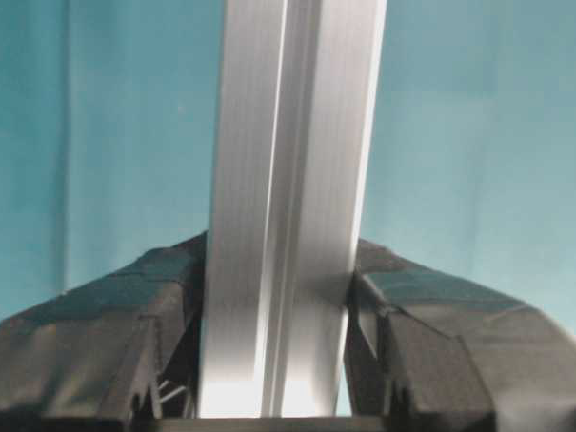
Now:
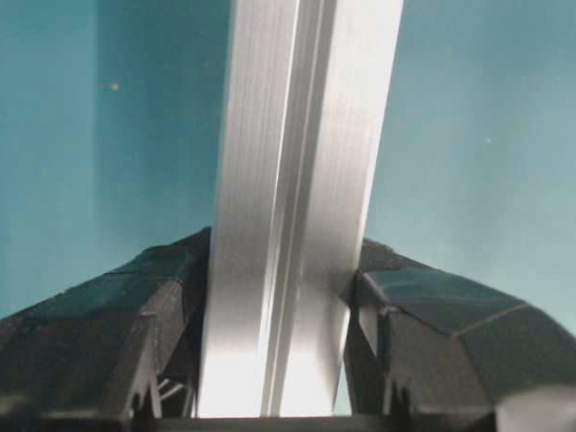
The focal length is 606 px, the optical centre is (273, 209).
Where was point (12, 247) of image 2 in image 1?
[135, 198]
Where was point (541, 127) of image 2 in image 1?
[414, 125]
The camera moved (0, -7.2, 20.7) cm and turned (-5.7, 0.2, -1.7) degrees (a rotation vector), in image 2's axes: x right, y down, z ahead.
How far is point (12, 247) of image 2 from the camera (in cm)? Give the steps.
Match in image 1: (135, 198)
Lens distortion: small
Without the rotation = (135, 198) rotated by (5.7, -0.2, 1.7) degrees = (133, 133)
Shift in x = 133 − 12 = 121 px
Pixels from centre = 133 − 273 = -140 px
Depth = (focal length × move right − pixels from centre × move ahead) ÷ shift = (606 × 0 − (-140) × 20.7) ÷ 121 = (0 − (-2898)) ÷ 121 = 2898 ÷ 121 = 24.0 cm
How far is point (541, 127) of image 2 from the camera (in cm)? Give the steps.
Match in image 1: (414, 125)
Lens distortion: small
Without the rotation = (414, 125) rotated by (5.7, -0.2, 1.7) degrees = (418, 67)
Shift in x = 418 − 541 = -123 px
Pixels from centre = 418 − 273 = 145 px
Depth = (focal length × move right − pixels from centre × move ahead) ÷ shift = (606 × 0 − 145 × 20.7) ÷ (-123) = (0 − 3001.5) ÷ (-123) = -3001.5 ÷ (-123) = 24.4 cm
